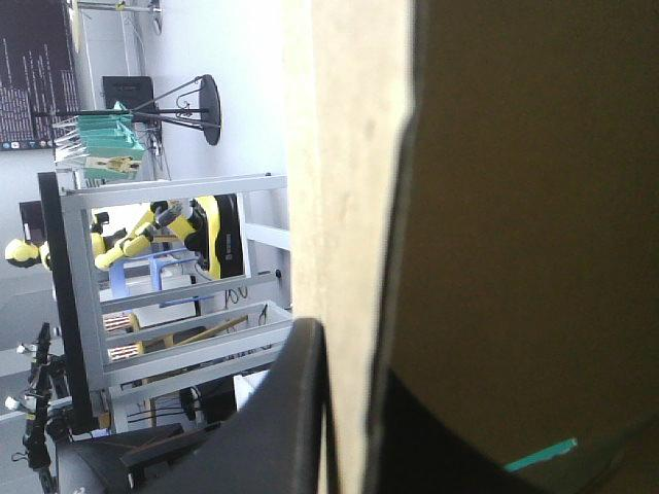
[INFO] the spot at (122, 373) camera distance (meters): 2.130
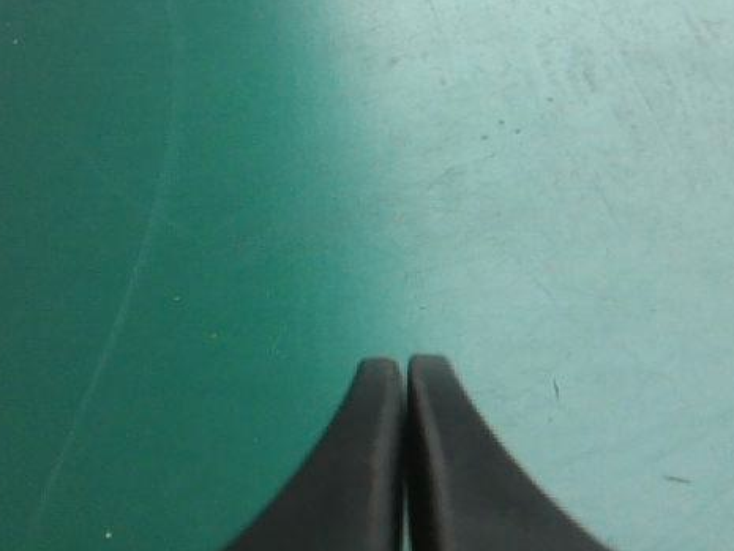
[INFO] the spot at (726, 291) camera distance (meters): 0.318
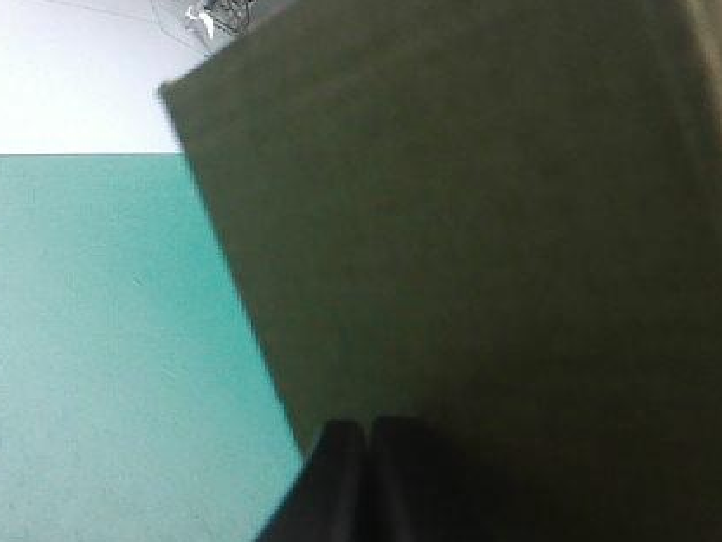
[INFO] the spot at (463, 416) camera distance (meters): 0.107
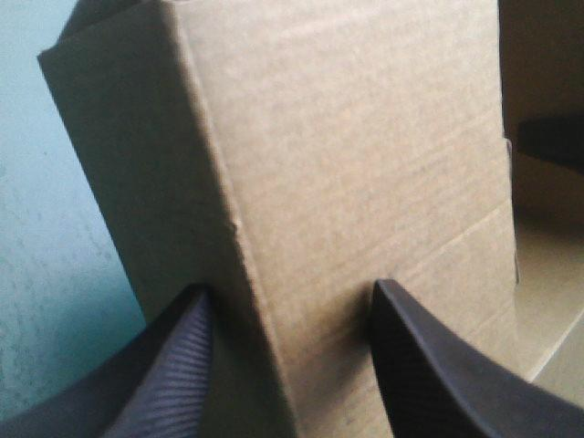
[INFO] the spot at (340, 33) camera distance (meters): 0.108
